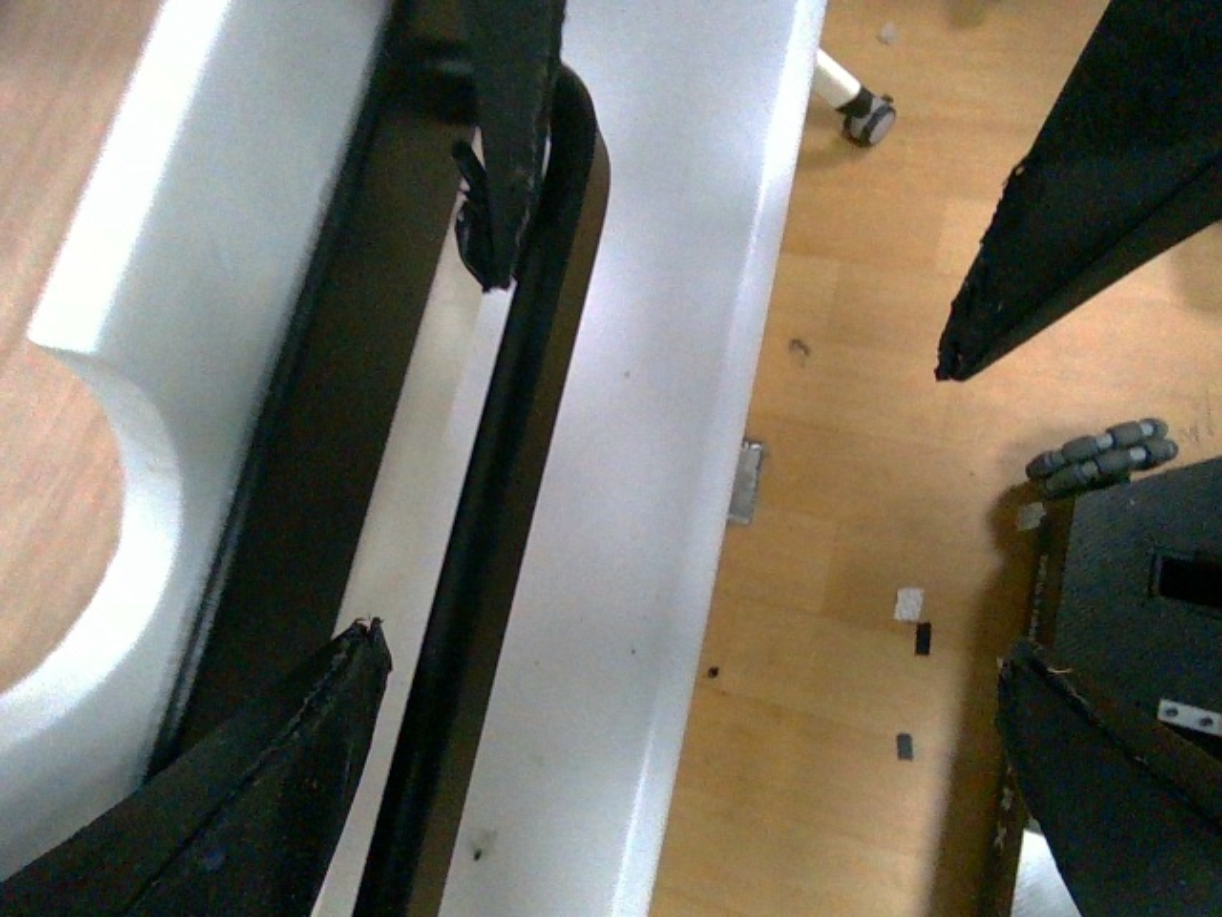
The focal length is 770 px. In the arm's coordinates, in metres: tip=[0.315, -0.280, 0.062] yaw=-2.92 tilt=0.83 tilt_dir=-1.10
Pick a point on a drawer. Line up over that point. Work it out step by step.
Drawer: at (132, 365)
Spot straight below the gripper: (793, 683)
Gap right in the picture ≈ -0.046 m
Gap up in the picture ≈ 0.023 m
Picture right, in the arm's axes = (cos(yaw), sin(yaw)) = (cos(-2.92), sin(-2.92)) = (-0.976, -0.220)
Picture up, in the arm's axes = (-sin(yaw), cos(yaw)) = (0.220, -0.976)
Move = gap right × picture right + gap up × picture up = -0.046 × (-0.976, -0.220) + 0.023 × (0.220, -0.976) = (0.050, -0.012) m
Target = tip + move = (0.315, -0.280) + (0.050, -0.012) = (0.365, -0.292) m
Length of the move = √(0.050² + (-0.012)²) = 0.051 m
Lined up already (within 0.02 m)? 0.051 ≥ 0.02, so no
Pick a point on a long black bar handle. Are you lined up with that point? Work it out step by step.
Long black bar handle: at (499, 499)
Spot straight below the gripper: (793, 683)
Gap right in the picture ≈ -0.021 m
Gap up in the picture ≈ 0.016 m
Picture right, in the arm's axes = (cos(yaw), sin(yaw)) = (cos(-2.92), sin(-2.92)) = (-0.976, -0.220)
Picture up, in the arm's axes = (-sin(yaw), cos(yaw)) = (0.220, -0.976)
Move = gap right × picture right + gap up × picture up = -0.021 × (-0.976, -0.220) + 0.016 × (0.220, -0.976) = (0.024, -0.011) m
Target = tip + move = (0.315, -0.280) + (0.024, -0.011) = (0.339, -0.291) m
Length of the move = √(0.024² + (-0.011)²) = 0.026 m
Lined up (within 0.02 m)? 0.026 ≥ 0.02, so no
